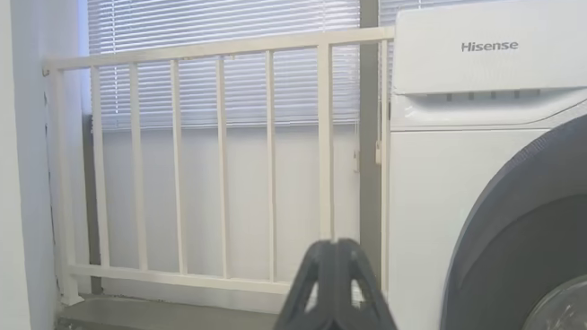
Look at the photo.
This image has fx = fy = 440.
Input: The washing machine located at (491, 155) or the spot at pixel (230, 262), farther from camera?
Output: spot at pixel (230, 262)
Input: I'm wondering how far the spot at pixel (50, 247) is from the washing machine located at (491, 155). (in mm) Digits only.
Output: 1498
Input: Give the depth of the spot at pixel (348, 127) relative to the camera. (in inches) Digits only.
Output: 49.1
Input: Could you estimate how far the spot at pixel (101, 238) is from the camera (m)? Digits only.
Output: 1.578
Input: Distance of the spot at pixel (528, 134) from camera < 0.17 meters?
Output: nope
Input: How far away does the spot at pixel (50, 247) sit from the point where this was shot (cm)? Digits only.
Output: 151.9
